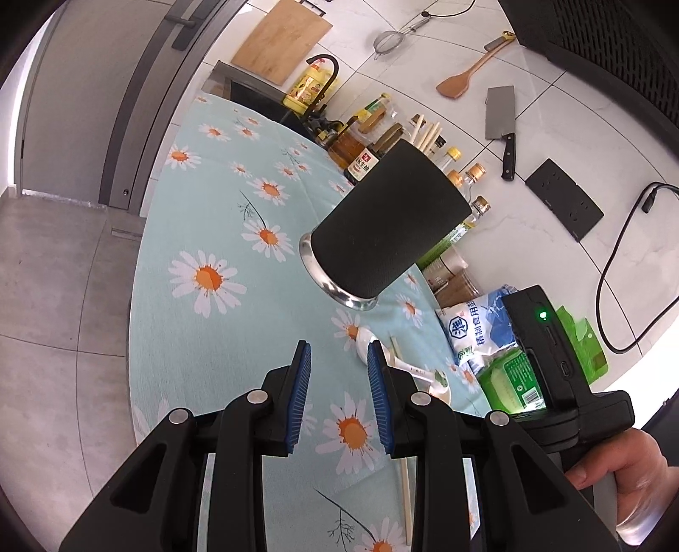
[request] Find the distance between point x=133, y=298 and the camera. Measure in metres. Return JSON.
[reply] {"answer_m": 0.127}
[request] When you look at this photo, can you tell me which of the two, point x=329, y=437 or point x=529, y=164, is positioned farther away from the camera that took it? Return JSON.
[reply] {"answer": "point x=529, y=164"}
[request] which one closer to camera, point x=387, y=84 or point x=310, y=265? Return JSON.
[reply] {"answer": "point x=310, y=265"}
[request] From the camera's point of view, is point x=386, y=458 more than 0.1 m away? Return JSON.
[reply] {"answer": true}
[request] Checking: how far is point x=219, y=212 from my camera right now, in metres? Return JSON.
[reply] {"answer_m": 0.235}
